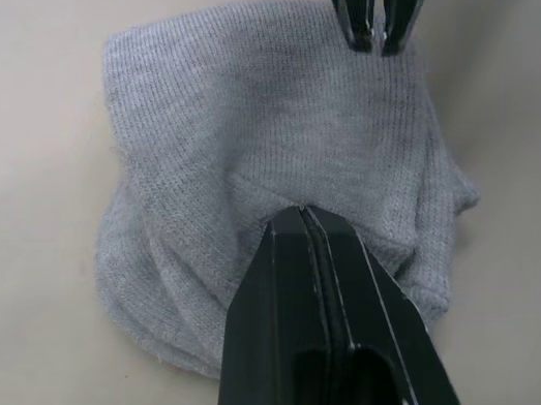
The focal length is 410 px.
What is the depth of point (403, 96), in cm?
10.1
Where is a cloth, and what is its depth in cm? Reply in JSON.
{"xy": [247, 113], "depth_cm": 10.4}
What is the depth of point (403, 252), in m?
0.091
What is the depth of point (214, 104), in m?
0.100
